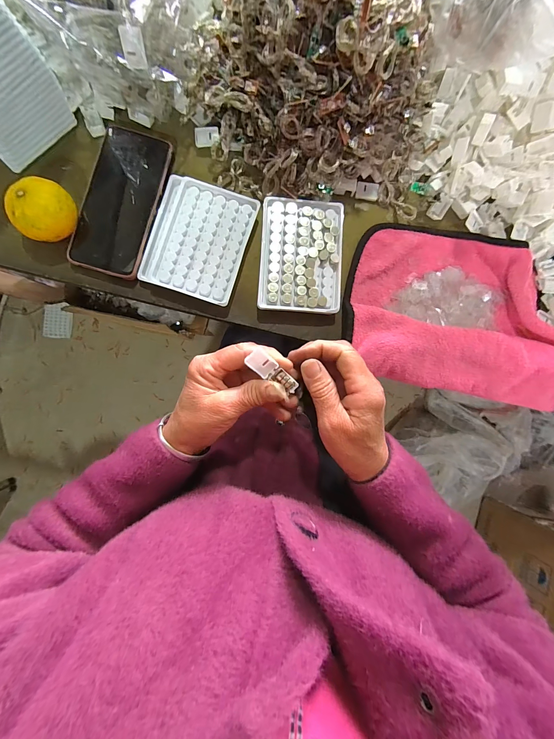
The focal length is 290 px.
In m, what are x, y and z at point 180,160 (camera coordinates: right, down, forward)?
(-0.116, -0.252, 0.348)

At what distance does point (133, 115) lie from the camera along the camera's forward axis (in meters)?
0.333

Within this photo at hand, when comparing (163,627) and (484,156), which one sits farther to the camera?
(484,156)

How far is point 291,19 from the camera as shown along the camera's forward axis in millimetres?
261

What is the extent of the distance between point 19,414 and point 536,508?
1922mm

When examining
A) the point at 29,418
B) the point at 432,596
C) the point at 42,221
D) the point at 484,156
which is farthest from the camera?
the point at 29,418

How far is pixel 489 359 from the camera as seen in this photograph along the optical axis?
0.345m

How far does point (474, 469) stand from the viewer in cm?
102.4

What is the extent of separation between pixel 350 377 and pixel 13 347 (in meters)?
1.270

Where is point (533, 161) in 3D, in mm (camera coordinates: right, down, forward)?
(287, -233, 322)

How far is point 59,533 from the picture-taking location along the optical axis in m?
0.270

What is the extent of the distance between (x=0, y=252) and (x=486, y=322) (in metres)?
0.583

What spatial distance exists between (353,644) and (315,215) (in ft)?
1.230

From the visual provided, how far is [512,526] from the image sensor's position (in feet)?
3.111

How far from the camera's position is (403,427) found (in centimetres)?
107.0

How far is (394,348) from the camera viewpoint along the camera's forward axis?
0.331 metres

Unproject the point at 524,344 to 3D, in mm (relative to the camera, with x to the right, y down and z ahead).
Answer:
(297, -30, 346)

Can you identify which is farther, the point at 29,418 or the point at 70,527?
the point at 29,418

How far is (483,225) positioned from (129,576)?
0.502 meters

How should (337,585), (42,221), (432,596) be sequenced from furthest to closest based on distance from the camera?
1. (42,221)
2. (432,596)
3. (337,585)

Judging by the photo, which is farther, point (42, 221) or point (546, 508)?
point (546, 508)

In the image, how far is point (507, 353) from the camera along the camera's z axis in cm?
33.8

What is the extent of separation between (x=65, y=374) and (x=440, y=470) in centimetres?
138.7
